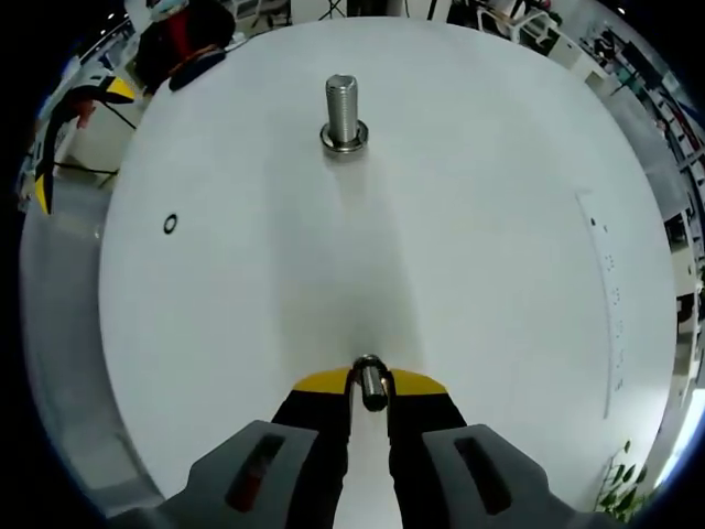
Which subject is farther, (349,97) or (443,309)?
(443,309)

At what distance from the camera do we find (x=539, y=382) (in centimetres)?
13.3

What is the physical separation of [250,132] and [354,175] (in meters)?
0.11

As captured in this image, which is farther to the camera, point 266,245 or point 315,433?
point 266,245

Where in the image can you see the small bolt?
(370, 375)

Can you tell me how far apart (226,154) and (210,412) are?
0.22 m

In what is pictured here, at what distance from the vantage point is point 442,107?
183mm

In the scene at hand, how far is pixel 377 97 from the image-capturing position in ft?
0.60

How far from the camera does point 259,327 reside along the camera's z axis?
0.14m

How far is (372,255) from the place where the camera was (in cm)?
15.1

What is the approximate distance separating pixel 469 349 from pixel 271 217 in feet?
0.54

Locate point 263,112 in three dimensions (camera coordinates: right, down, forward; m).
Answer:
(-0.096, -0.155, 0.179)

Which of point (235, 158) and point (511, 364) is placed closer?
point (511, 364)

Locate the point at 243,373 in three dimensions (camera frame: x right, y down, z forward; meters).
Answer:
(-0.080, 0.070, 0.134)

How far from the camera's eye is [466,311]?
0.14 meters

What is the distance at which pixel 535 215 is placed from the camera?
0.16 m

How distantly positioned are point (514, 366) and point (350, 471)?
0.467 ft

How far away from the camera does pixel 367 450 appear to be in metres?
0.12
